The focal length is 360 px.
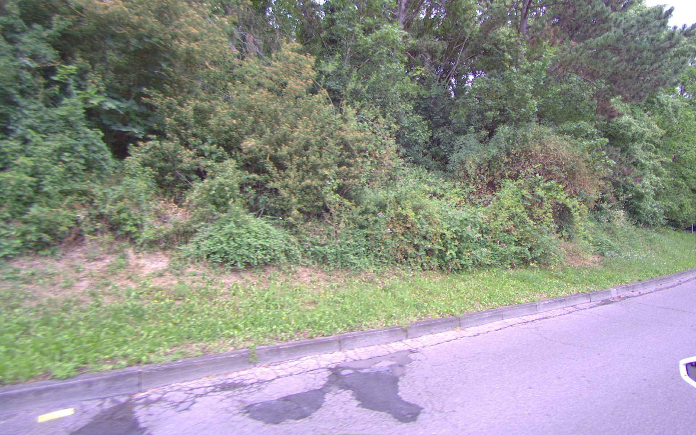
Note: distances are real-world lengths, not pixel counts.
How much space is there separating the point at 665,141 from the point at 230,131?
2635 centimetres

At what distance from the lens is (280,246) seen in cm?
596

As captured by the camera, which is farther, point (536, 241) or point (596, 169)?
point (596, 169)

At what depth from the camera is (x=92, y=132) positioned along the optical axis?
5.29 metres

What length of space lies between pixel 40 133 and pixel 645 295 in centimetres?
1134

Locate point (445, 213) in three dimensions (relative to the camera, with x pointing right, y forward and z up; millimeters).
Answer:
(1937, 7289, 132)

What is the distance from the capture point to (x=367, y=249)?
21.8 ft

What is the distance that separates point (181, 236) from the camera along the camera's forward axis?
5419 millimetres

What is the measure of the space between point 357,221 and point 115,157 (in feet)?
14.2

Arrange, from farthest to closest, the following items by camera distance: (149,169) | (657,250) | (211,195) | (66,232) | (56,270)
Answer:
(657,250)
(149,169)
(211,195)
(66,232)
(56,270)

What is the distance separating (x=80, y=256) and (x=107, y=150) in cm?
212

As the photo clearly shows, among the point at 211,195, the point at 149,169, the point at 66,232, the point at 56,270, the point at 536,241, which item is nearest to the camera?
the point at 56,270

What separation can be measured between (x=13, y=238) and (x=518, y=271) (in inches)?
331

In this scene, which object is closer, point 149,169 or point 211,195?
point 211,195

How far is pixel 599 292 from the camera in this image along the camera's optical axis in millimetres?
7751

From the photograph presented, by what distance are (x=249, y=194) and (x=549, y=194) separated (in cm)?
732

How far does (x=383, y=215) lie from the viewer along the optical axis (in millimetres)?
6899

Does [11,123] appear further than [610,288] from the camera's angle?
No

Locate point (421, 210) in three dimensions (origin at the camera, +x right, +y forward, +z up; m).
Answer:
(1.42, 7.20, 0.18)

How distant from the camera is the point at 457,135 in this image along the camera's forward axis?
37.1 feet

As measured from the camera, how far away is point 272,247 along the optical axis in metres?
5.80

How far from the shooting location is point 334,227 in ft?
22.3

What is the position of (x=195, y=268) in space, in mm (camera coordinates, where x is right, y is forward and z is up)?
(-2185, 5045, -651)
